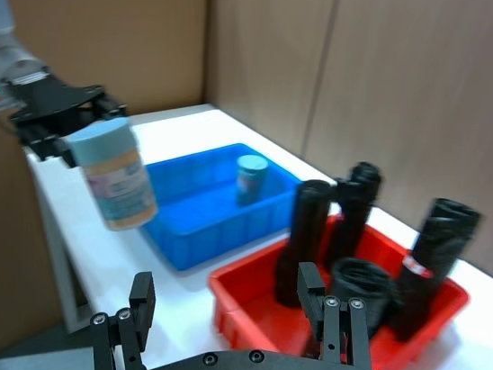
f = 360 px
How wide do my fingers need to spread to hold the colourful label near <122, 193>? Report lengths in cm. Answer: About 4.2cm across.
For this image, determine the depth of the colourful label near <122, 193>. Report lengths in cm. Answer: I'd estimate 27.0cm.
